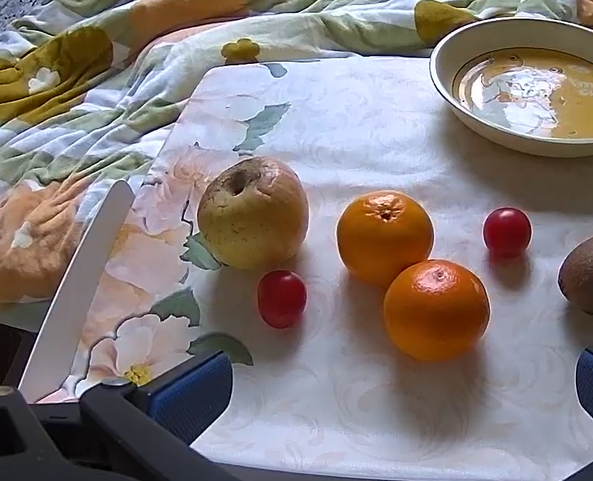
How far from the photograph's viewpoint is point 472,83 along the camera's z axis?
43.9 centimetres

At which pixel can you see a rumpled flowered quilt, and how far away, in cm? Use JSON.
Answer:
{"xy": [117, 31], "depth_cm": 97.0}

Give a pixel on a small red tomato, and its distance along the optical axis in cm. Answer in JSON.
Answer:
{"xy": [282, 299], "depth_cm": 31.2}

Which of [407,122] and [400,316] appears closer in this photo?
[400,316]

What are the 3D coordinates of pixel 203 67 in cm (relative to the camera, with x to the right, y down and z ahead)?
(-16.1, -28.2, 85.1)

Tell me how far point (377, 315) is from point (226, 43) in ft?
2.26

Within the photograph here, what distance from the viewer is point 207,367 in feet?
0.43

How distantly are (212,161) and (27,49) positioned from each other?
815 millimetres

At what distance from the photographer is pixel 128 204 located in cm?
40.2

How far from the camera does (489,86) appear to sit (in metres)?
0.43

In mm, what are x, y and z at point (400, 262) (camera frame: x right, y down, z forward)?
(59, 13, 301)

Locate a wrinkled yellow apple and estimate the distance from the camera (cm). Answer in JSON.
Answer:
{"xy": [254, 212], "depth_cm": 31.2}

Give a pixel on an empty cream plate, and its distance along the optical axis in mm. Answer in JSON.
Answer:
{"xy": [546, 97], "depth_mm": 411}

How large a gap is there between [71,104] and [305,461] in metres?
0.88

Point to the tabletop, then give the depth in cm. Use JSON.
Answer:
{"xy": [376, 419], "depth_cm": 27.2}

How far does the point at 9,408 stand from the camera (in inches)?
3.40

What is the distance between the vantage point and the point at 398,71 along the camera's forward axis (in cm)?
48.0

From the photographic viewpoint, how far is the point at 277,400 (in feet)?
0.96

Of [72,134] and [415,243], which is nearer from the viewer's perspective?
[415,243]

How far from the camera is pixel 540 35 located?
1.492ft

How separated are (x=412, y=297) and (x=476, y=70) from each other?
277mm

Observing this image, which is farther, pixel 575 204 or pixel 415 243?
pixel 575 204
